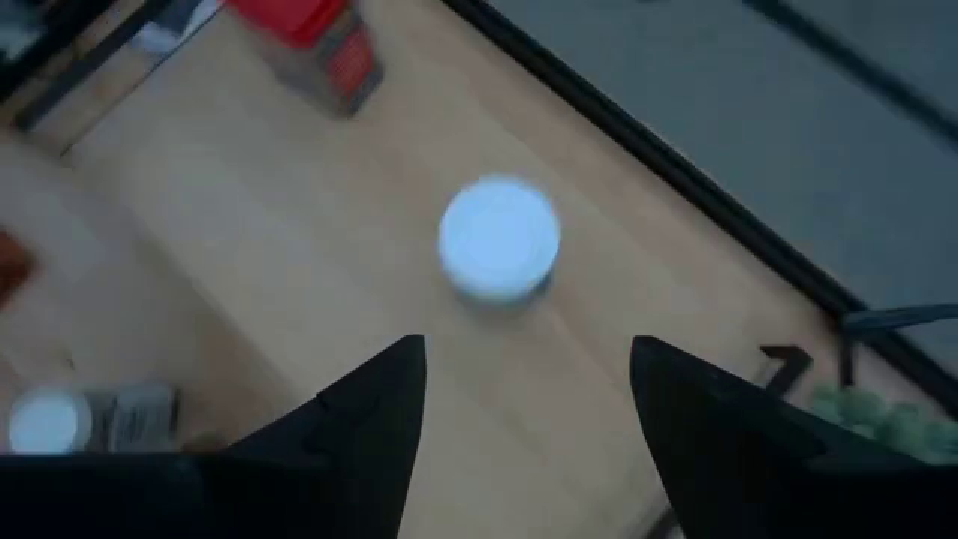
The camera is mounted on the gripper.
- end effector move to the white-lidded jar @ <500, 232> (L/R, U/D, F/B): Left: 0.2 inches, up: 0.2 inches and forward: 3.0 inches.
